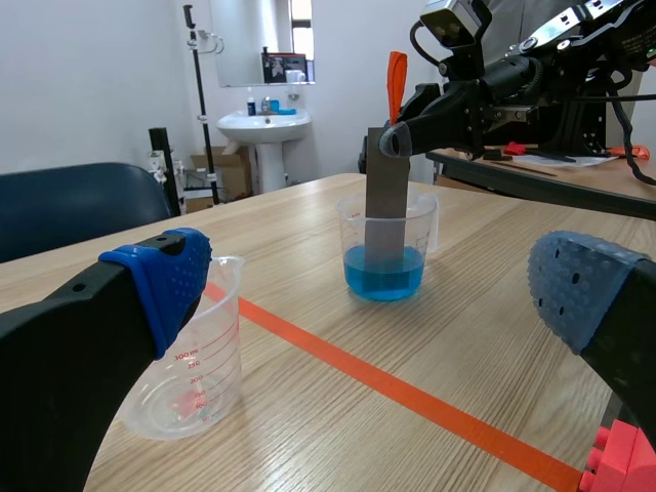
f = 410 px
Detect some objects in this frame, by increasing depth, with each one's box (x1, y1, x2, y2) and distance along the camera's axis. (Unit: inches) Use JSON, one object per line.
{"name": "red plastic block", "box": [579, 420, 638, 492], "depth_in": 7.0}
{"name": "clear plastic measuring cup", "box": [119, 256, 244, 440], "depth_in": 8.7}
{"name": "clear plastic measuring cup", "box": [336, 191, 439, 300], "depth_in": 14.0}
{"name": "blue liquid", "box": [344, 245, 424, 301], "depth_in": 14.4}
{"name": "dark blue chair", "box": [0, 163, 172, 262], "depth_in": 25.3}
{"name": "black metal stand", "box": [539, 102, 606, 157], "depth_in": 42.9}
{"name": "black metal stand", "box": [149, 128, 180, 216], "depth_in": 71.7}
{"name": "black metal stand", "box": [183, 5, 219, 205], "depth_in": 72.8}
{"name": "cardboard box", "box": [186, 197, 213, 213], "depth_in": 89.6}
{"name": "white sink", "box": [216, 110, 312, 193], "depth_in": 95.4}
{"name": "cardboard box", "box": [192, 147, 252, 200], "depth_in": 101.4}
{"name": "wall mirror", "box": [211, 0, 315, 87], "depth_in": 104.5}

